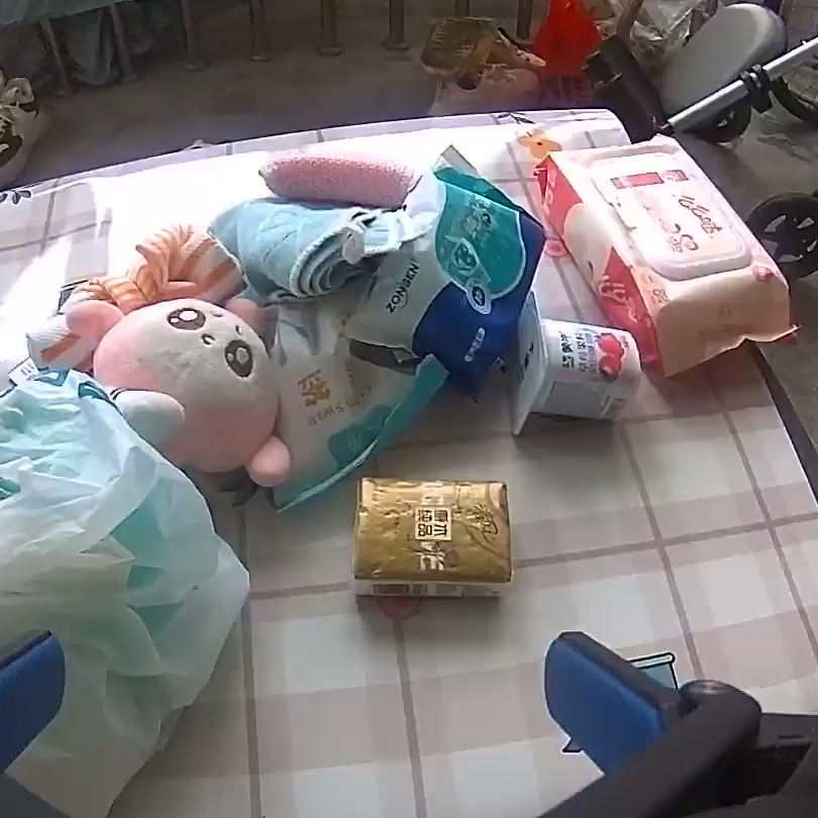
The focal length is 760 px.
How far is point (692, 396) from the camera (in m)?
0.419
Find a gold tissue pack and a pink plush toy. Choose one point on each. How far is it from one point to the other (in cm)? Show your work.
Gold tissue pack: at (422, 536), depth ~ 35.6 cm
Pink plush toy: at (198, 354), depth ~ 36.4 cm
Difference in the image plane ~ 13.9 cm
Depth difference = 36.4 - 35.6 = 0.8 cm
Distance = sqrt(difference in the image plane**2 + depth difference**2) = sqrt(13.9**2 + 0.8**2) = 13.9 cm
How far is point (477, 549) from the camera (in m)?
0.350
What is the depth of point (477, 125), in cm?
57.4
